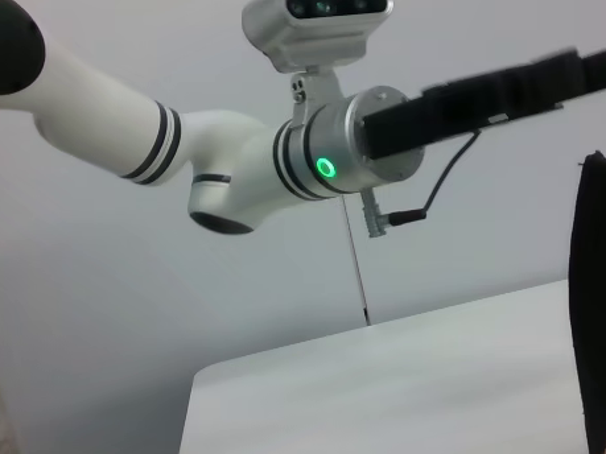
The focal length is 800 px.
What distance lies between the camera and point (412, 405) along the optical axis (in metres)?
0.62

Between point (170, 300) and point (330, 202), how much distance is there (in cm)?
19.8

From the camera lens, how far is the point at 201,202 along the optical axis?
59.6 cm

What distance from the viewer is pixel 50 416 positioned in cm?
85.4

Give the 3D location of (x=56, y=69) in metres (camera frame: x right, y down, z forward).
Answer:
(-0.148, -0.095, 0.490)

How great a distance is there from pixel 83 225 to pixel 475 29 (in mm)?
454

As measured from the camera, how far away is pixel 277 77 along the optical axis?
82.8cm

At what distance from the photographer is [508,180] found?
0.86 metres

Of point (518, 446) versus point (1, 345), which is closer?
point (518, 446)

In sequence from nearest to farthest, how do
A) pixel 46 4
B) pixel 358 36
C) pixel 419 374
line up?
pixel 358 36 → pixel 419 374 → pixel 46 4

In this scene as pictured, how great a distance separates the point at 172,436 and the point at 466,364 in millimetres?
357

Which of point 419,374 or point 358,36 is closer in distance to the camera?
point 358,36

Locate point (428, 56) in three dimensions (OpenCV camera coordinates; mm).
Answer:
(132, -180, 837)

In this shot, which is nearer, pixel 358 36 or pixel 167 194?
pixel 358 36

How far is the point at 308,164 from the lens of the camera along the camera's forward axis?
0.51 metres

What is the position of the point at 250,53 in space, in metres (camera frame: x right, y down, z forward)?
(-0.054, -0.178, 0.822)

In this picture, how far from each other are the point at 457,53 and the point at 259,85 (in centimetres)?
21.1

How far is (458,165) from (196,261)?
299 millimetres

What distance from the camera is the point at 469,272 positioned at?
2.867 feet

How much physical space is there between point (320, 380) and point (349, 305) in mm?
163

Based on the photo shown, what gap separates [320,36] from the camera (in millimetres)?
471

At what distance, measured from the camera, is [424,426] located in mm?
575

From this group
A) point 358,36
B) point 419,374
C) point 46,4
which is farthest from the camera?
point 46,4
